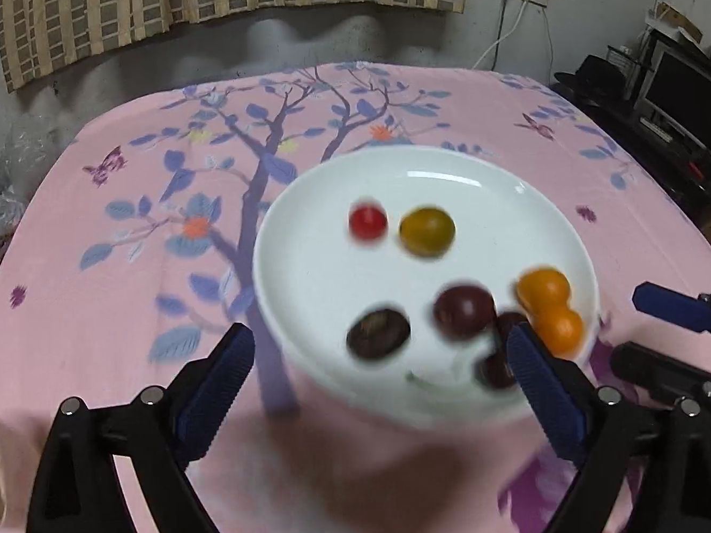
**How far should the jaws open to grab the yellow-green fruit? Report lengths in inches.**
Approx. 1.6 inches.

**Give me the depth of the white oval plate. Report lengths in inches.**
Approx. 9.1 inches.

